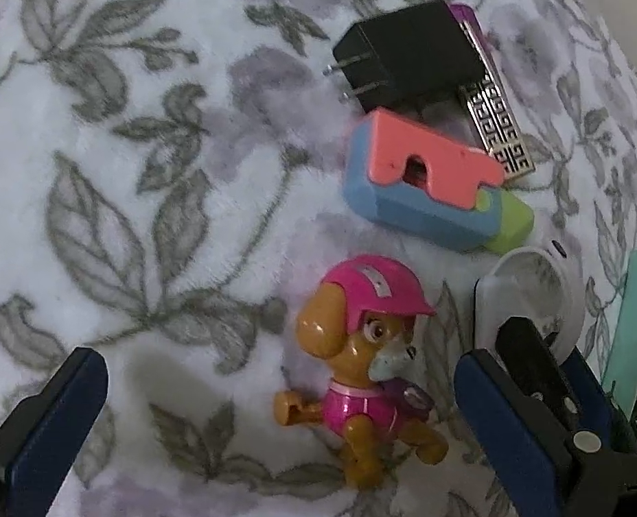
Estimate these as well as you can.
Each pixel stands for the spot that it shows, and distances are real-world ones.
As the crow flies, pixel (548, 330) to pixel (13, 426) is 23 cm.
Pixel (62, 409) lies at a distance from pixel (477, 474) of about 18 cm.
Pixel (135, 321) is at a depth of 12 cm.
